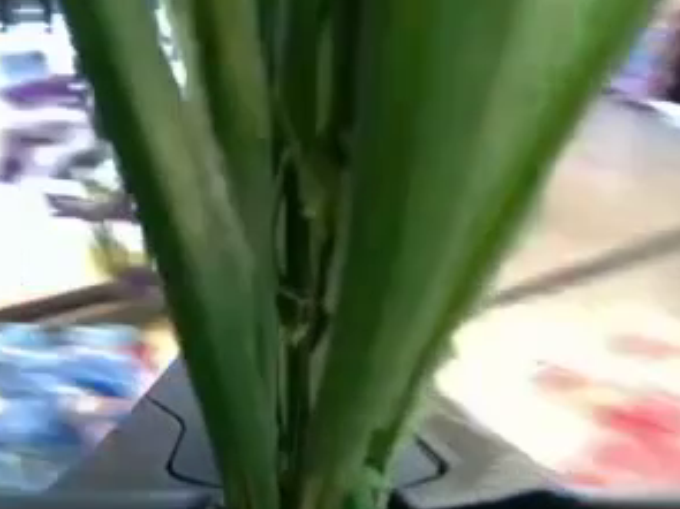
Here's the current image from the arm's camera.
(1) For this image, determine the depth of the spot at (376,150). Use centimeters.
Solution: 5.8 cm
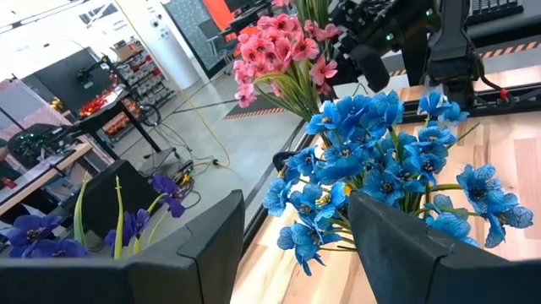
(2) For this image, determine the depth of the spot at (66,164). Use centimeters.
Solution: 232.1 cm
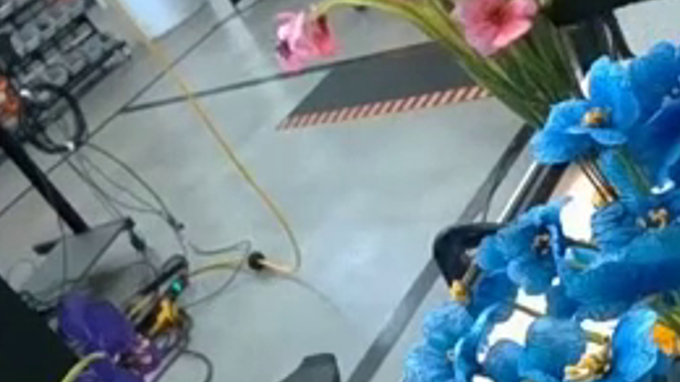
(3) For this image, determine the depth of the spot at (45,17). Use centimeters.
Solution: 598.0 cm
